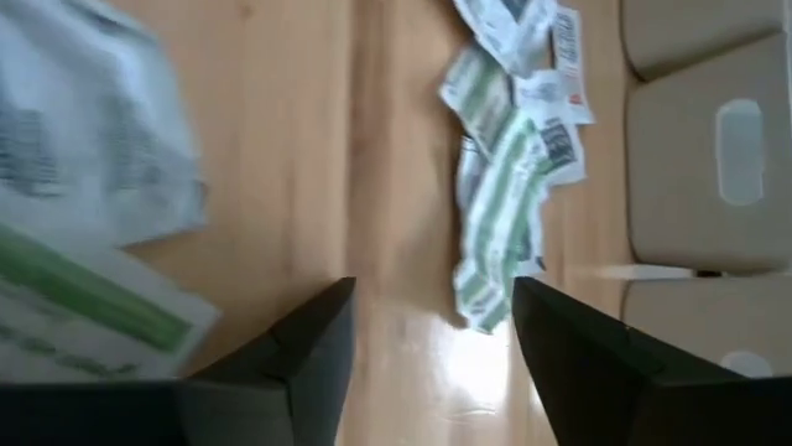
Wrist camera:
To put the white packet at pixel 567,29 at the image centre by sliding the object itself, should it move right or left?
left
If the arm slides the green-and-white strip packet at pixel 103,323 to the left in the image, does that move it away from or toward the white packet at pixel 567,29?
away from
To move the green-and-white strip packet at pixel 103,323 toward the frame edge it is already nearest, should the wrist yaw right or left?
right
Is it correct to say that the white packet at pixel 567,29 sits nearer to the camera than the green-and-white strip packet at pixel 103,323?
no
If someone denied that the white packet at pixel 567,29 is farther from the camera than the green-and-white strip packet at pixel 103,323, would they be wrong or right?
wrong
